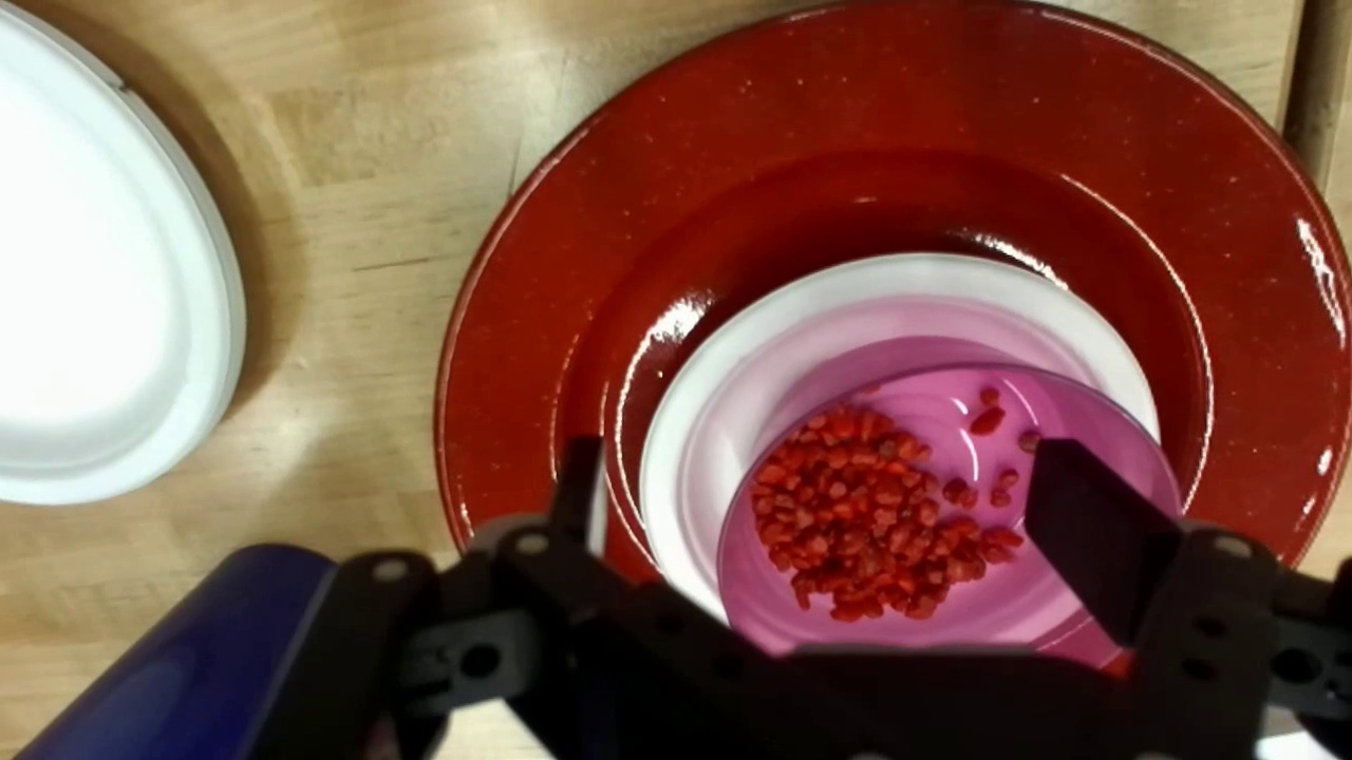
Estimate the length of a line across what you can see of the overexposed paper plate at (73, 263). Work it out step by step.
Physical size ≈ 12.4 cm
Edge pixels: (123, 82), (123, 493)
Size in the image = 493 − 82 = 411 px
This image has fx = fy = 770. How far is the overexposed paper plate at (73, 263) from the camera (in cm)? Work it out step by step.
Depth = focal length × physical size ÷ size in the image = 770 × 12.4 ÷ 411 = 23.2 cm
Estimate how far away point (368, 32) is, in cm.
20.5
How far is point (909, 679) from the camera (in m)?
0.090
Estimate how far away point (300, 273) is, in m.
0.234
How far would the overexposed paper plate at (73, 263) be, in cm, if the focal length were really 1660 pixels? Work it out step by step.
Depth = focal length × physical size ÷ size in the image = 1660 × 12.4 ÷ 411 = 50.1 cm
